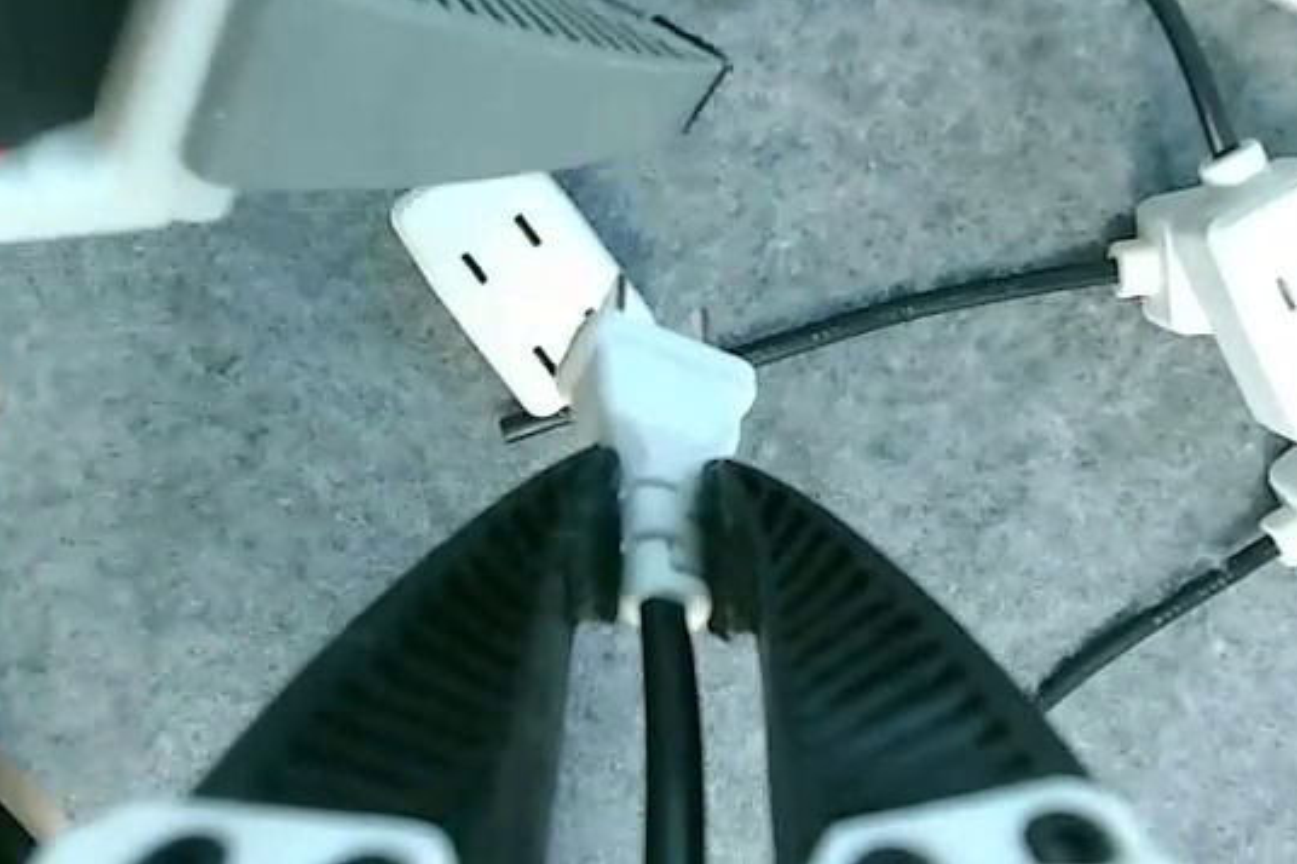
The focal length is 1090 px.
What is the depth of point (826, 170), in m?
0.229
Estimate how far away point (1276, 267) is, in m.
0.205
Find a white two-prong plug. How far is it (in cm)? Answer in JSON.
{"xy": [669, 395], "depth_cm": 14.3}
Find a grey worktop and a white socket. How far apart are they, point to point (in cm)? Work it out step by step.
Grey worktop: pixel (957, 141), depth ≈ 23.2 cm
White socket: pixel (509, 274), depth ≈ 20.5 cm
Difference across the image ≈ 9.4 cm
Depth difference = 23.2 - 20.5 = 2.7 cm
Distance = √(difference across the image² + depth difference²) = √(9.4² + 2.7²) = 9.8 cm
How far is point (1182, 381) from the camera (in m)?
0.242
